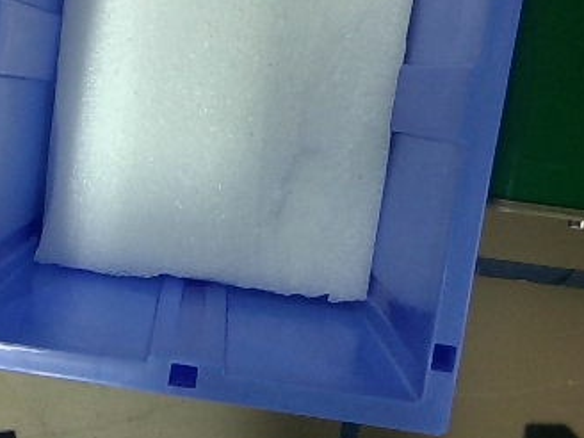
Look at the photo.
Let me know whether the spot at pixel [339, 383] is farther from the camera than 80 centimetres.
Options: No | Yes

No

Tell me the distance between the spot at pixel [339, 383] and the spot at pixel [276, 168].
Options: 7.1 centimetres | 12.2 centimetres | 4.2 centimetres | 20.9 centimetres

12.2 centimetres

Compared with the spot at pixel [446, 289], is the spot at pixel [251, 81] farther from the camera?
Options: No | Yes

Yes

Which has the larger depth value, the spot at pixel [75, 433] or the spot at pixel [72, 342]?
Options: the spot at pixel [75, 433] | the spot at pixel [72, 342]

the spot at pixel [75, 433]

